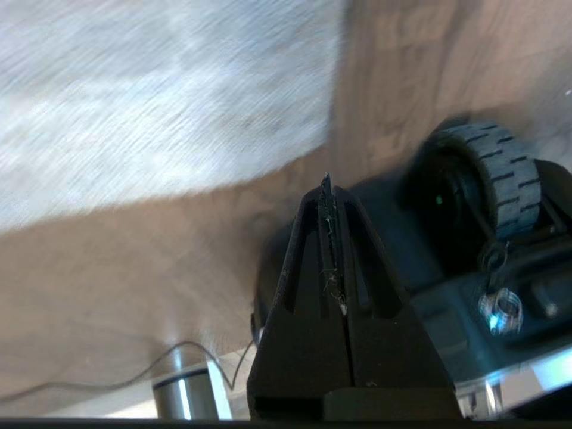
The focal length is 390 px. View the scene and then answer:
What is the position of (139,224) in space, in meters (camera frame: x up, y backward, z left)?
(-0.011, -0.413, 0.157)

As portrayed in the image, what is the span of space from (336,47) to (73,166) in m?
0.225

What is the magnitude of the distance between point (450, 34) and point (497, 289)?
220 mm

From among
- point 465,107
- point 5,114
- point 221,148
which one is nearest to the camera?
point 5,114

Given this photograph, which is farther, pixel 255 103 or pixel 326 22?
pixel 255 103

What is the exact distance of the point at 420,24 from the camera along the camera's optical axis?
0.997 ft

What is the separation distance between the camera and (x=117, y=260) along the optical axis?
467mm

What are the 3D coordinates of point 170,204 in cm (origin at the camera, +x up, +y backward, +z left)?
(1.0, -40.8, 12.2)

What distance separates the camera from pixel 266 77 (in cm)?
28.5

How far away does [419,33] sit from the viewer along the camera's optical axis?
0.313m

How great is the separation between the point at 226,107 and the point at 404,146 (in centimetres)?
24.0

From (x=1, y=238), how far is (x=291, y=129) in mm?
286

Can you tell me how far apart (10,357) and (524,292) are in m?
0.752

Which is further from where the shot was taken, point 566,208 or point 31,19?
point 566,208

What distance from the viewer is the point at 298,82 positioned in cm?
30.0

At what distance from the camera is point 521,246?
0.342m

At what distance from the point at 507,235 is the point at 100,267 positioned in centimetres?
45.0

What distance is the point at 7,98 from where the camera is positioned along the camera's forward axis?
0.782 ft

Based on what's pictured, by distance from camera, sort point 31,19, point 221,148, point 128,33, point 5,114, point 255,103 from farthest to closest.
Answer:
point 221,148 > point 255,103 > point 5,114 > point 128,33 > point 31,19

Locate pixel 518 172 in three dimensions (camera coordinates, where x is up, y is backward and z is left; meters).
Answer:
(0.039, -0.352, -0.217)

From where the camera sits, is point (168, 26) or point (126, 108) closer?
point (168, 26)

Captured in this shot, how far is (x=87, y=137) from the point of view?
283 mm

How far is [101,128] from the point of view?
0.920 ft
